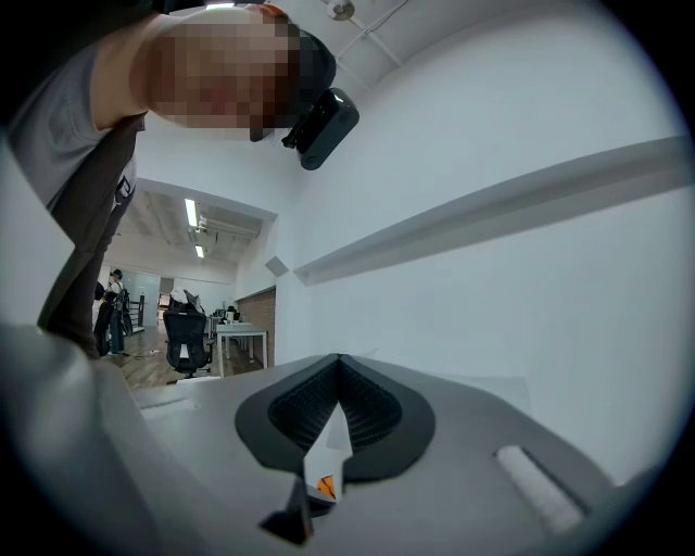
### camera to the spot at pixel [262, 300] distance pls
Use m. Answer in a sentence.
It's about 3.02 m away.

### Between the spot at pixel [316, 261] and the spot at pixel [379, 171], which is at greater depth? Answer in a sentence.
That would be the spot at pixel [316, 261].

### I'd like the distance from the camera to the spot at pixel [286, 332]. Use m. Answer in a sentence.
The spot at pixel [286, 332] sits about 1.47 m away.

### How far does the camera sit from the spot at pixel [329, 189]? Use m. Tell me briefly.
Roughly 1.27 m from the viewpoint.

